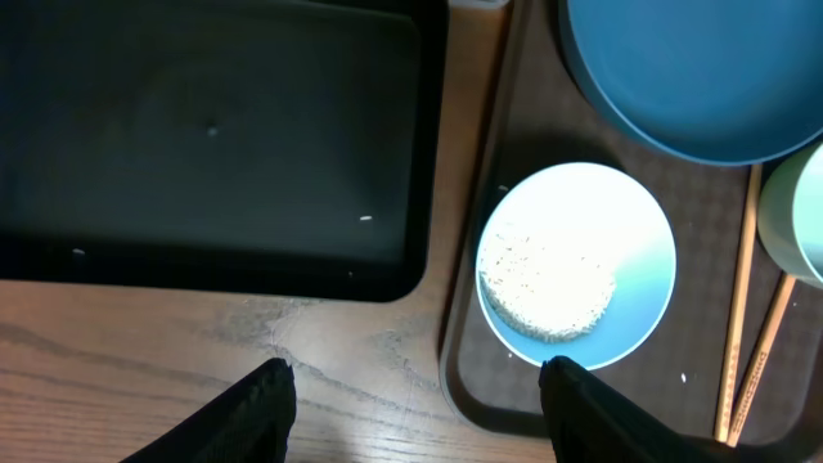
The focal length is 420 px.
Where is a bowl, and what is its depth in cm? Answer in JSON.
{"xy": [581, 203], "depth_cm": 26.2}
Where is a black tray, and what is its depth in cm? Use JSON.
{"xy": [219, 124], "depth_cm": 25.4}
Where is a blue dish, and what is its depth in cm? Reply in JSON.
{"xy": [698, 70], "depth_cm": 28.6}
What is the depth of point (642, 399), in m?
0.298
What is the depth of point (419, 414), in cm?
28.5
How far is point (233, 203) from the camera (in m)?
0.258
